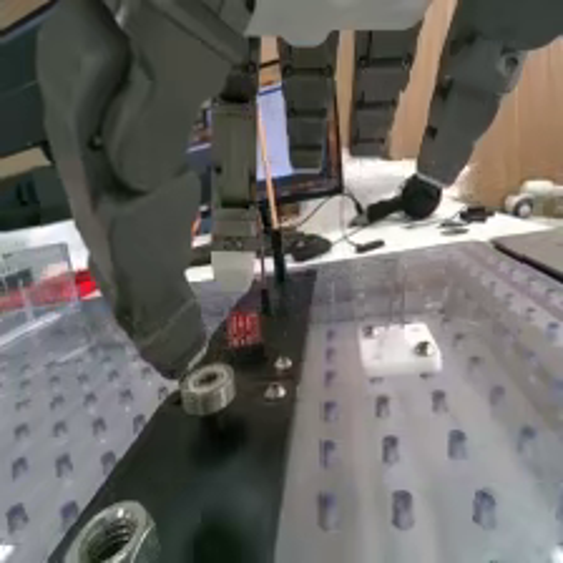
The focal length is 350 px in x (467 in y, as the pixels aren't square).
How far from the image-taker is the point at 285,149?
998 mm

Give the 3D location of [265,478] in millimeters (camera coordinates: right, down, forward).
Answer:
(-7, 52, 119)

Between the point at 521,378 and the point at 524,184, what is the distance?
2.463 m

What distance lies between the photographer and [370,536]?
10.1 centimetres

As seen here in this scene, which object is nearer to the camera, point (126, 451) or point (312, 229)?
point (126, 451)

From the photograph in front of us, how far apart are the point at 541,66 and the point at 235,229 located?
9.018 feet

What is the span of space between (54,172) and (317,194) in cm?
87.5

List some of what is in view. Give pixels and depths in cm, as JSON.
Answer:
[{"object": "dark strip", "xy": [265, 441], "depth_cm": 13.6}, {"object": "bearing", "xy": [212, 403], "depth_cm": 13.9}, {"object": "nut", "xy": [114, 536], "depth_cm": 8.7}]

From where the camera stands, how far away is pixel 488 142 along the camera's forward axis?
2195mm

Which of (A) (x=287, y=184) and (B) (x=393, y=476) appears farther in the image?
(A) (x=287, y=184)

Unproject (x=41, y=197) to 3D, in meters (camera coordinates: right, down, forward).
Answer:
(-0.776, -0.199, 1.086)

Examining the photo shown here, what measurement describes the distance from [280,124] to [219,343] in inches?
33.74

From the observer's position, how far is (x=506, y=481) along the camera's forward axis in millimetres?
110

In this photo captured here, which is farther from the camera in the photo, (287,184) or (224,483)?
(287,184)

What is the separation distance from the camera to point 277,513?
0.110 m

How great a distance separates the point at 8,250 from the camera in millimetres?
1034

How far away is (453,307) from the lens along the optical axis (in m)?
0.233

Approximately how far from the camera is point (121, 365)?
0.241 m
